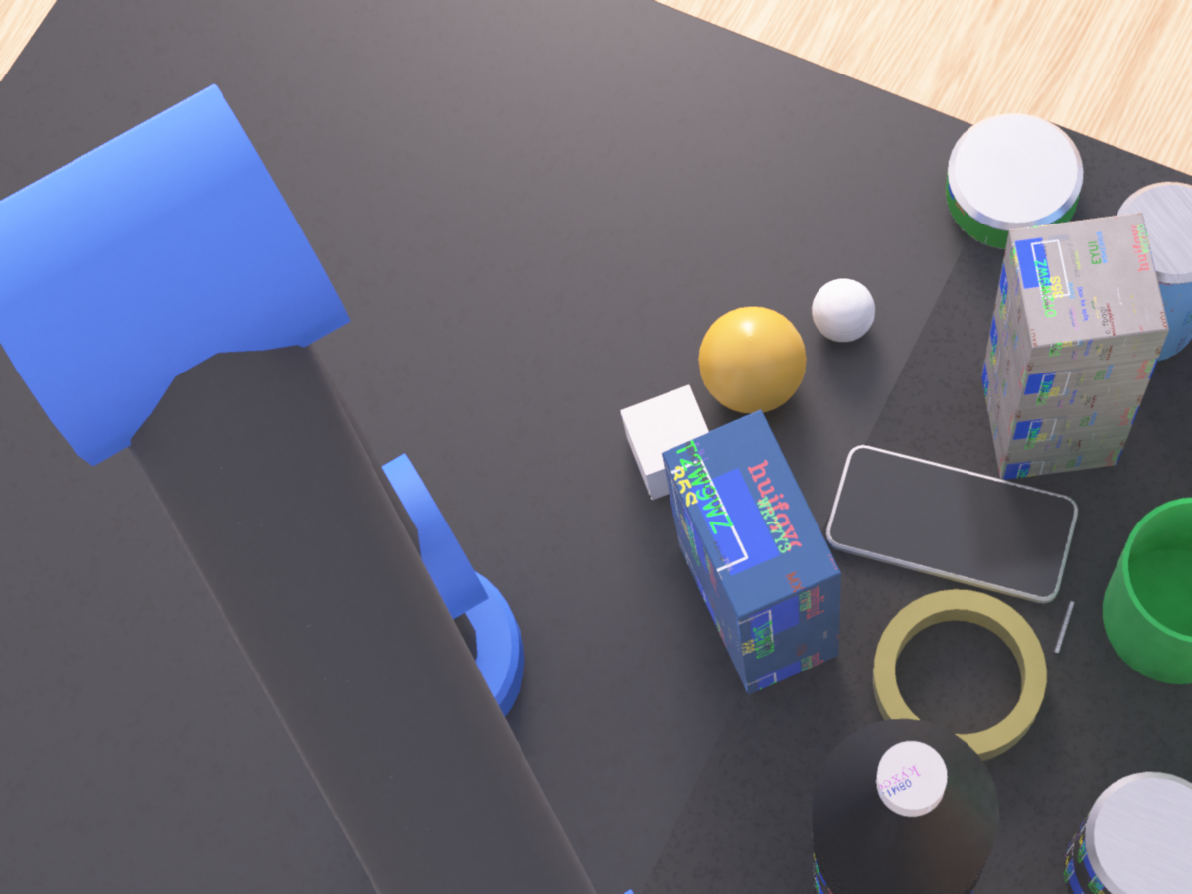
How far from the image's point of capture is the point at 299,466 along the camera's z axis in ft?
2.154

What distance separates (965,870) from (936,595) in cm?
29.4

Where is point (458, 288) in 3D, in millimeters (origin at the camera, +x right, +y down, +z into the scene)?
(-91, -105, 1347)

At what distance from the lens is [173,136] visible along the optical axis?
63.6 cm

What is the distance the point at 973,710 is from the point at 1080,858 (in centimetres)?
13.6

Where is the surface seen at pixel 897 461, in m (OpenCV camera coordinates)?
(0.187, 0.009, 1.262)

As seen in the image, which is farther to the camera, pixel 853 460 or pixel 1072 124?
pixel 1072 124

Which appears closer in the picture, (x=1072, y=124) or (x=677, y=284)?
(x=677, y=284)

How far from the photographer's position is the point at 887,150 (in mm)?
1351

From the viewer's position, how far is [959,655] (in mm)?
1222

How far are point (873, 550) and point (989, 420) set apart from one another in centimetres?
11.5

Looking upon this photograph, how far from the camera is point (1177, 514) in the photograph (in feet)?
3.826

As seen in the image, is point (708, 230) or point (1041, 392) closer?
point (1041, 392)

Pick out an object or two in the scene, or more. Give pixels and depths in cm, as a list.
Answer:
- box (1072,344): 107.1 cm

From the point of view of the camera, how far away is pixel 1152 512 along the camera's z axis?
1.149 metres

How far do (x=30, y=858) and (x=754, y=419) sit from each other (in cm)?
52.2

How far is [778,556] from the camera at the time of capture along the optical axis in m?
1.082

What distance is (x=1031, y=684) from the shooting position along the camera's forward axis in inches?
46.72
